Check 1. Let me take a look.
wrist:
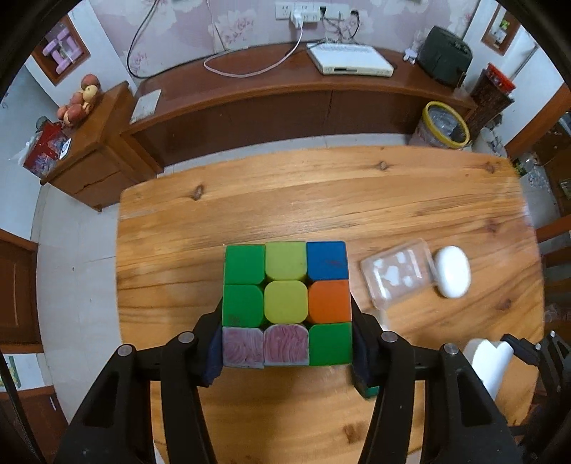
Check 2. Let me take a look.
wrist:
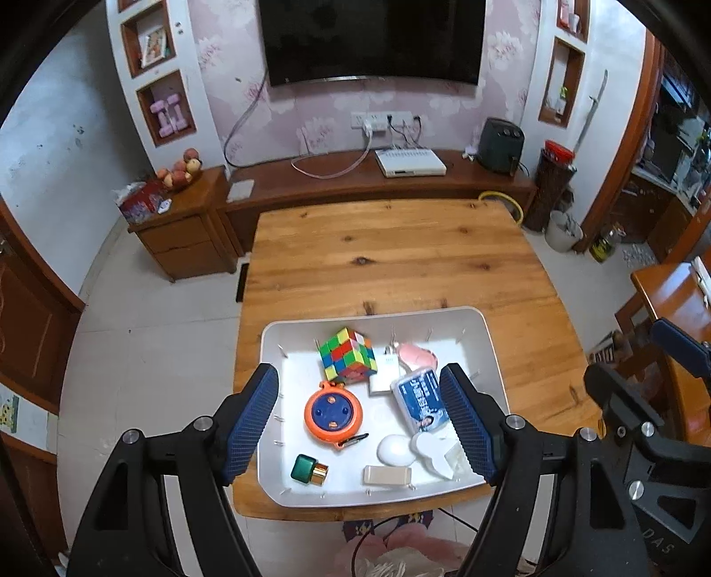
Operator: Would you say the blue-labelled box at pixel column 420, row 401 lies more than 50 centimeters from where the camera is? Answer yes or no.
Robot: No
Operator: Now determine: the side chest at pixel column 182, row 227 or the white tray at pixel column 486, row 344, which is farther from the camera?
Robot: The side chest
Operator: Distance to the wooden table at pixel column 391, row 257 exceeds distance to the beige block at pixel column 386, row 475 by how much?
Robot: 25.4 centimeters
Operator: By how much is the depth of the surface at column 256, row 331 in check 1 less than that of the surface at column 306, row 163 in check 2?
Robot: 125.8 centimeters
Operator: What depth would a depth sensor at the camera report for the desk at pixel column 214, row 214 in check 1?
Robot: 20.6 centimeters
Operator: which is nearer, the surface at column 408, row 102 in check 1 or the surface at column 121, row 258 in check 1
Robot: The surface at column 121, row 258 in check 1
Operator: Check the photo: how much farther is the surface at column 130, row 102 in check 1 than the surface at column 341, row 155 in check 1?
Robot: 42.2 centimeters
